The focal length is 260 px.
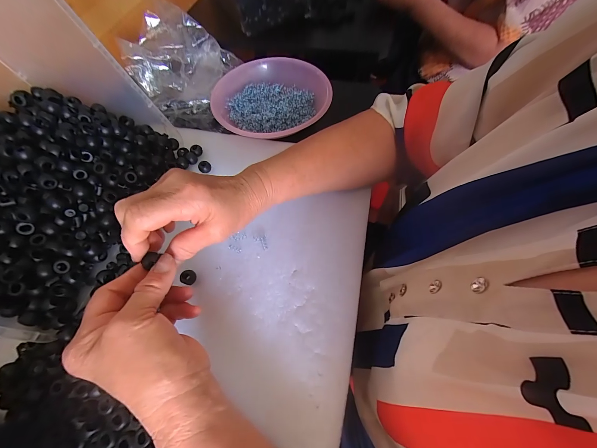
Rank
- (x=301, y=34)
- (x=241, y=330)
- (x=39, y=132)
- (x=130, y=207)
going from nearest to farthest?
(x=130, y=207) → (x=241, y=330) → (x=39, y=132) → (x=301, y=34)

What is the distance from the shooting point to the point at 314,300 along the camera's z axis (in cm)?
28.5

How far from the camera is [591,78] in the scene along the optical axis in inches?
6.14

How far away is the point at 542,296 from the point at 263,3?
63.4 cm

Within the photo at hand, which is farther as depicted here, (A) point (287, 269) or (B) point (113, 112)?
(B) point (113, 112)

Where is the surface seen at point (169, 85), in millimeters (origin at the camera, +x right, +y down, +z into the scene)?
(-214, -230, 426)

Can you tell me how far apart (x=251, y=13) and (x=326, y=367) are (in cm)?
65.3

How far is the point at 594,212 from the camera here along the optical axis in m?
0.149

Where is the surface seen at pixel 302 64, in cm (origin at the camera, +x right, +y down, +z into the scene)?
(0.7, -27.9, 45.0)

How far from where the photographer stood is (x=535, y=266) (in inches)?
6.46

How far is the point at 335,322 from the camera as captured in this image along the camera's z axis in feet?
0.896

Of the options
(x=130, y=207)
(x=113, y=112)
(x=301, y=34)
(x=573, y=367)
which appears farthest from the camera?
(x=301, y=34)

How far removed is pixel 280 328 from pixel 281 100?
1.197ft

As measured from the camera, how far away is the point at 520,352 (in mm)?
152

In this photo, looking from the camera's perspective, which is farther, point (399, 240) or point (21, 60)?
point (21, 60)

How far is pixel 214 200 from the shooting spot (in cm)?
21.4

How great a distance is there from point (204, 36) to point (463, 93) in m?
0.395

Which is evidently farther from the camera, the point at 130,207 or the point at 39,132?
the point at 39,132

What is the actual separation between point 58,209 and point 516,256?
1.427 feet

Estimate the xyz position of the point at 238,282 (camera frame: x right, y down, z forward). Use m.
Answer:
(-0.069, 0.068, 0.298)

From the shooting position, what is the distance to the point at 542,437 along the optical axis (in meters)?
0.131

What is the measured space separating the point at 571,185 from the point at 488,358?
0.114 metres

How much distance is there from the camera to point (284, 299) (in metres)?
0.288
